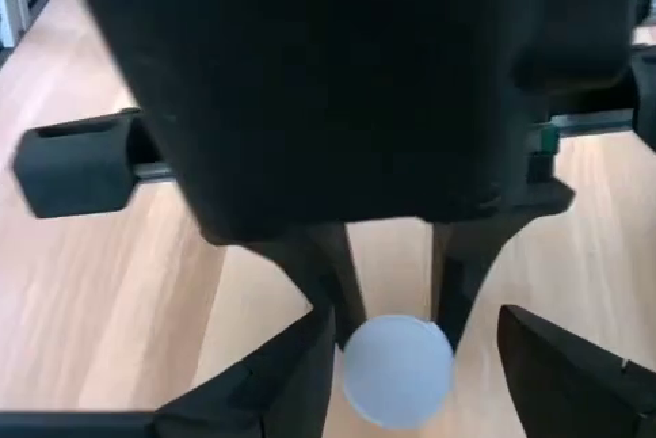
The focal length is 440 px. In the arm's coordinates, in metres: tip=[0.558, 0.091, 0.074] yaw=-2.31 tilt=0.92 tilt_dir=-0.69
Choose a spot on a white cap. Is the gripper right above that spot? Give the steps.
White cap: pixel (396, 366)
Where the gripper would land: (415, 320)
Gap right in the image ≈ -0.005 m
Gap up in the image ≈ -0.013 m
Image right, in the arm's axes = (cos(yaw), sin(yaw)) = (cos(-2.31), sin(-2.31)) = (-0.674, -0.739)
Image up, in the arm's axes = (-sin(yaw), cos(yaw)) = (0.739, -0.674)
Move = gap right * image right + gap up * image up = -0.005 * (-0.674, -0.739) + (-0.013) * (0.739, -0.674) = (-0.006, 0.012) m
New position = tip + move = (0.558, 0.091) + (-0.006, 0.012) = (0.552, 0.103) m
Distance to move = sqrt((-0.006)^2 + 0.012^2) = 0.013 m
Lined up (within 0.02 m)? 0.013 < 0.02, so yes
